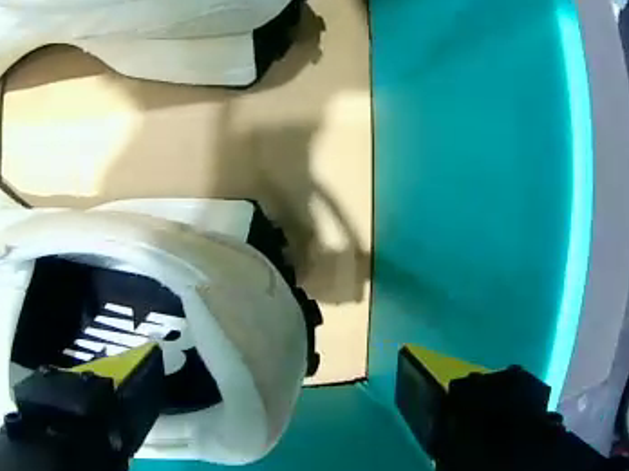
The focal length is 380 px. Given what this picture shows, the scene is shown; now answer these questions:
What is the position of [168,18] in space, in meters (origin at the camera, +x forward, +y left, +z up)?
(0.116, 0.053, 0.079)

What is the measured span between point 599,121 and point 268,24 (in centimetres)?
28.1

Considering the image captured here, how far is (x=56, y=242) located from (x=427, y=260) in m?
0.130

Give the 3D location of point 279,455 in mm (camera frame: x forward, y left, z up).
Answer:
(146, 14, -96)

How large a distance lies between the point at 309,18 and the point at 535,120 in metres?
0.147

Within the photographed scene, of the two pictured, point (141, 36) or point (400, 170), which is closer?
point (141, 36)

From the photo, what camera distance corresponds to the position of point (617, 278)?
0.896 ft

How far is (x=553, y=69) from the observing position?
74 millimetres

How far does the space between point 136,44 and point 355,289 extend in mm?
165

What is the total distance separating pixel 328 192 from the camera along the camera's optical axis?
0.650 ft

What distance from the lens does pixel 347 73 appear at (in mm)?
193

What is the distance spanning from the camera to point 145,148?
17.6 cm

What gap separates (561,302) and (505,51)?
7.0cm

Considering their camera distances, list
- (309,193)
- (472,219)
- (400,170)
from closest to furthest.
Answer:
(472,219) < (400,170) < (309,193)

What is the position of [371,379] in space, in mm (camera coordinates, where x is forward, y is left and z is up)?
(205, -33, -82)

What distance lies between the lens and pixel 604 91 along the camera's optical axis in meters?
0.246

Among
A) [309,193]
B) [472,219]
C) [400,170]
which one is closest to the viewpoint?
[472,219]

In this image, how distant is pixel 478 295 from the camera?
11.3 centimetres

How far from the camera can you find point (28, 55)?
0.500 ft

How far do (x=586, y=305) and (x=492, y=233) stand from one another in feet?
0.818

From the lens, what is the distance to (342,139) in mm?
197

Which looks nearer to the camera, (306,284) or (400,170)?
(400,170)
